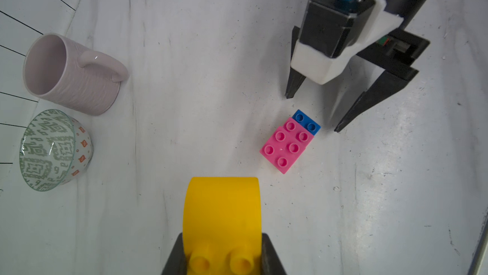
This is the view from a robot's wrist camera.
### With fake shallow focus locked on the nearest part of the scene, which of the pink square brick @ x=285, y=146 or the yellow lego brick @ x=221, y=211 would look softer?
the pink square brick

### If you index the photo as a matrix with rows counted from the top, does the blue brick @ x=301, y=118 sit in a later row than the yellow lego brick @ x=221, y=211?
no

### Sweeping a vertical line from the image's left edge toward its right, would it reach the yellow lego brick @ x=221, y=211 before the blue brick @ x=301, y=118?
yes

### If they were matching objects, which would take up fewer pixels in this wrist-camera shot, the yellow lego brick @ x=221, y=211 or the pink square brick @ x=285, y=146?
the pink square brick

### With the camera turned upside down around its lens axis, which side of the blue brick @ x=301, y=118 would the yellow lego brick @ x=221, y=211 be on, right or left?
right

